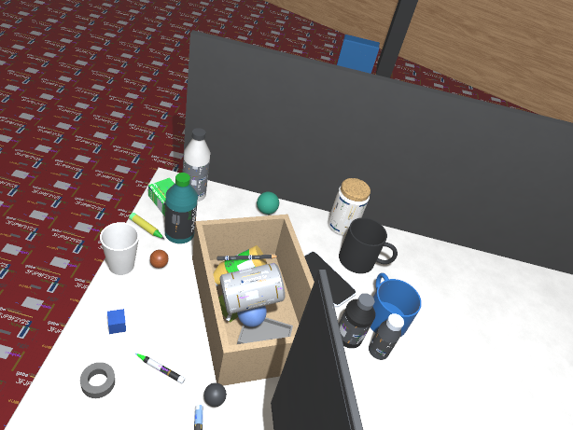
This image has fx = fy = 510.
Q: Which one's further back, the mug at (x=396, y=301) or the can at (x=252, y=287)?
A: the mug
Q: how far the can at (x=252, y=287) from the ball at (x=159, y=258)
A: roughly 24.7 cm
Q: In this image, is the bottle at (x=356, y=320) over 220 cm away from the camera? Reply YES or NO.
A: NO
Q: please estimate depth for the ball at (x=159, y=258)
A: roughly 106.2 cm
